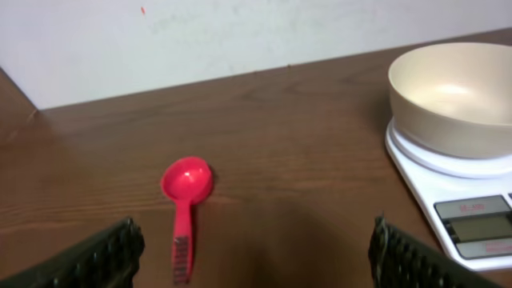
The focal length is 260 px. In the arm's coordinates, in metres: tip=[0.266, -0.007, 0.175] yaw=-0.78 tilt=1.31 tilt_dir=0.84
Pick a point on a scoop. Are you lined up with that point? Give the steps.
Scoop: pixel (184, 212)
Spot straight below the gripper: below the picture
Error right in the picture ≈ -0.115 m
Error up in the picture ≈ 0.130 m
Picture right, in the arm's axes = (cos(yaw), sin(yaw)) = (cos(-0.78), sin(-0.78)) = (0.711, -0.703)
Picture up, in the arm's axes = (-sin(yaw), cos(yaw)) = (0.703, 0.711)
Move = error right × picture right + error up × picture up = -0.115 × (0.711, -0.703) + 0.130 × (0.703, 0.711) = (0.010, 0.173) m
Goal = tip + move = (0.266, -0.007) + (0.010, 0.173) = (0.276, 0.166) m
Distance to move = √(0.010² + 0.173²) = 0.173 m
Lined up (within 0.02 m)? 0.173 ≥ 0.02, so no
